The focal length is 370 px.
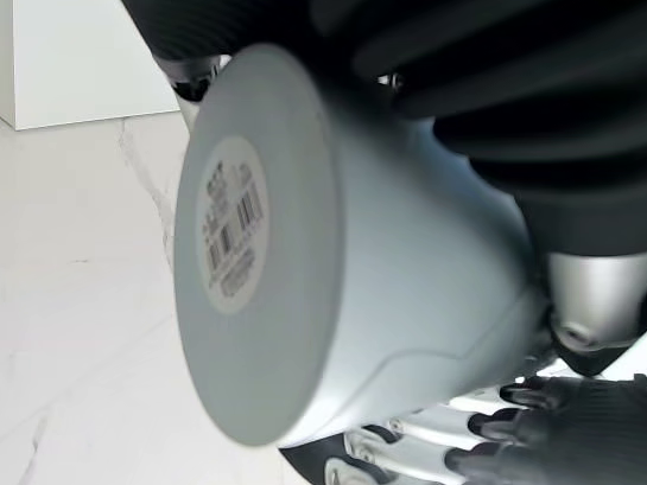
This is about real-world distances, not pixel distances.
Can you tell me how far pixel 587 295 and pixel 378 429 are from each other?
0.240 ft

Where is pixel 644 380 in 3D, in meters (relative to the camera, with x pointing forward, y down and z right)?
(0.093, 0.036, 0.084)

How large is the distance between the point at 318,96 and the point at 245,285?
0.040m

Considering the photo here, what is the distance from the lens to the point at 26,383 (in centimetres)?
41.1

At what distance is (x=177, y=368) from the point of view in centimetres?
50.3

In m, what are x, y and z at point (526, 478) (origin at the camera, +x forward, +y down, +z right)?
(0.089, 0.060, 0.051)

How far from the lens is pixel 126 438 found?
431 mm

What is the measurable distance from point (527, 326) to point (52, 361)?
0.522 meters

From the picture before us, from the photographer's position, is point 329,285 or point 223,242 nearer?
point 329,285

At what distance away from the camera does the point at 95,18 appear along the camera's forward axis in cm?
53.2

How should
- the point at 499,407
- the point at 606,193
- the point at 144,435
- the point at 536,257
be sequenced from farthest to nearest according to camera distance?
1. the point at 144,435
2. the point at 499,407
3. the point at 536,257
4. the point at 606,193

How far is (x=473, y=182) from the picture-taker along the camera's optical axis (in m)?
0.075

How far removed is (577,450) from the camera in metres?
0.087

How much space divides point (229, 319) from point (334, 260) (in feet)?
0.110

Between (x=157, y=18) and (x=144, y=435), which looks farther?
(x=144, y=435)

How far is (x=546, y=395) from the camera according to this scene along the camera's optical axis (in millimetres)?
104

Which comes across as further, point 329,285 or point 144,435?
point 144,435

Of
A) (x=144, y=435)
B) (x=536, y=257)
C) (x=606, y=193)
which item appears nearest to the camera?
(x=606, y=193)

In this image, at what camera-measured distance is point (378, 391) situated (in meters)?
0.072

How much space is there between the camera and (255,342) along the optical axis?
3.01 inches

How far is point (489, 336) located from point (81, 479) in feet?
1.610

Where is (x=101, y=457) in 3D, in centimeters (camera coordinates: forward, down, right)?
(40.9, 24.3, -25.1)

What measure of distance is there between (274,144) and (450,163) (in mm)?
34
